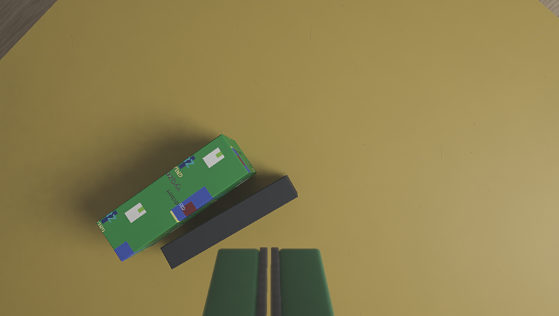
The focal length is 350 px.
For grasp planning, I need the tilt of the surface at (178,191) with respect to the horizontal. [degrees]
0

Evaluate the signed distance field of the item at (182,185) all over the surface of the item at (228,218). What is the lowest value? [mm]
8

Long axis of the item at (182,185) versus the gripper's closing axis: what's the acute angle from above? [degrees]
35

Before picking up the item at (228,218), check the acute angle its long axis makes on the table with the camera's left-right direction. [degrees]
30

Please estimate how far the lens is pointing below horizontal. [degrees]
86

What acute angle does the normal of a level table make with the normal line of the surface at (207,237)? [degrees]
0

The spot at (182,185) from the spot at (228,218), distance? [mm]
43

